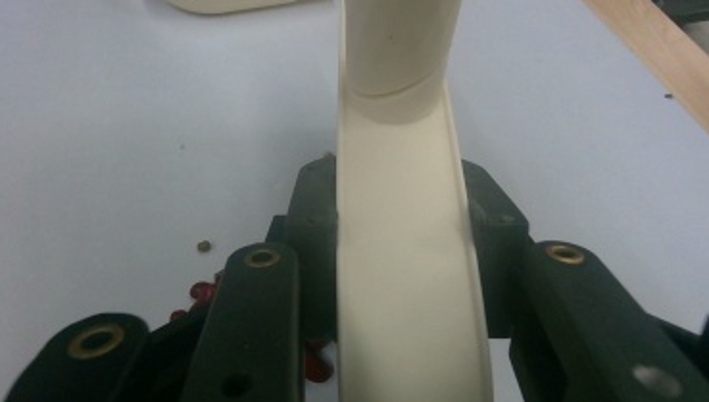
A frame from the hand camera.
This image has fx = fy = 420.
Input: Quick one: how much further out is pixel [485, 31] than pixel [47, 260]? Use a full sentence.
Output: The camera's distance to pixel [485, 31] is greater than its distance to pixel [47, 260] by 105 millimetres.
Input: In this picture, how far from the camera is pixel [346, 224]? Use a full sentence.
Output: Pixel [346, 224] appears at a camera distance of 84 millimetres.
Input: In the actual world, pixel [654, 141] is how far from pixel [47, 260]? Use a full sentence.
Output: Pixel [654, 141] and pixel [47, 260] are 302 millimetres apart.
